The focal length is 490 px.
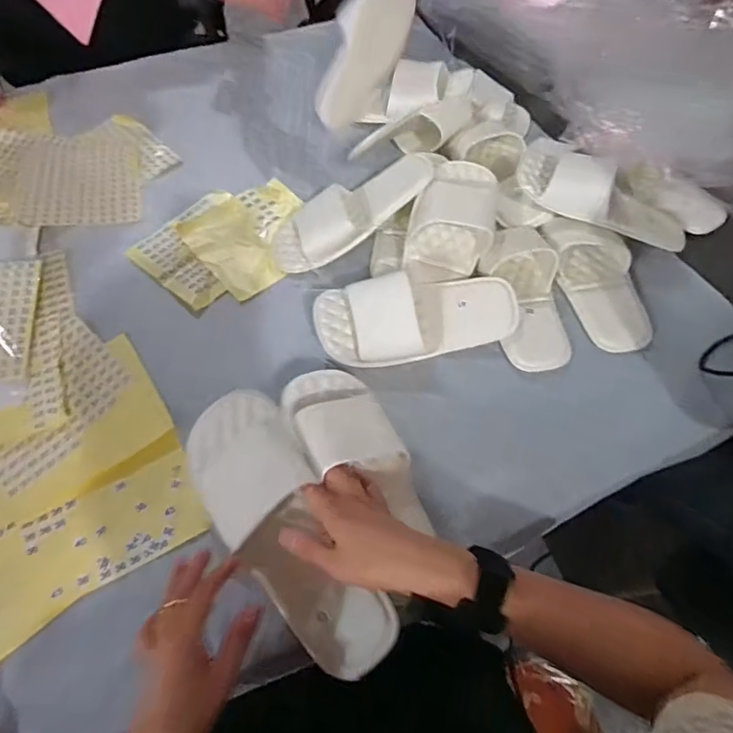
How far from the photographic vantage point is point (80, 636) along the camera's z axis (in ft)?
1.49

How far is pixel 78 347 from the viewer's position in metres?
0.60

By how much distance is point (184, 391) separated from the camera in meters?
0.59

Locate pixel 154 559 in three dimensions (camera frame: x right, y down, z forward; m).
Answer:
(-0.206, 0.188, 0.480)

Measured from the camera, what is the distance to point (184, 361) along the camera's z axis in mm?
598

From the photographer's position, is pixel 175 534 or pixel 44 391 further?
pixel 44 391

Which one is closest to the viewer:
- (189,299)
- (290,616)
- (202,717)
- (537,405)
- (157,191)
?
(202,717)

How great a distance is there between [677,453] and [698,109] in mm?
755

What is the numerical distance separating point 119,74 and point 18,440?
2.368 feet

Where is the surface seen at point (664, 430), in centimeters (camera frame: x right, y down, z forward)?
(31.3, 6.7, 51.8)

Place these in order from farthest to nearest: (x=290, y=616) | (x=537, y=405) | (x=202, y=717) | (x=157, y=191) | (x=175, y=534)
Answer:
(x=157, y=191) > (x=537, y=405) > (x=175, y=534) > (x=290, y=616) > (x=202, y=717)

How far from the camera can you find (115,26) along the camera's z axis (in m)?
0.90

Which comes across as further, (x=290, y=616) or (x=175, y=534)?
(x=175, y=534)

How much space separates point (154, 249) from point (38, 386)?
0.743ft

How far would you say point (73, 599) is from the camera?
0.46m

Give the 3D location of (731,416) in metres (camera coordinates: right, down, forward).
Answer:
(0.414, 0.057, 0.560)

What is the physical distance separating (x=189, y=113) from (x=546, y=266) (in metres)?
0.62

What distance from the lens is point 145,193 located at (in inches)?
28.44

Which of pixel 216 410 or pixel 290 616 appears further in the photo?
pixel 216 410

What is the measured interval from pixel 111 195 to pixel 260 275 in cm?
27.6

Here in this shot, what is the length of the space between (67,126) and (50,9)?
0.606 ft

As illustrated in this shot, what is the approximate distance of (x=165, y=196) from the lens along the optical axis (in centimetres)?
72.3

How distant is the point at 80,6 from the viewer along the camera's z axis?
86.1 cm
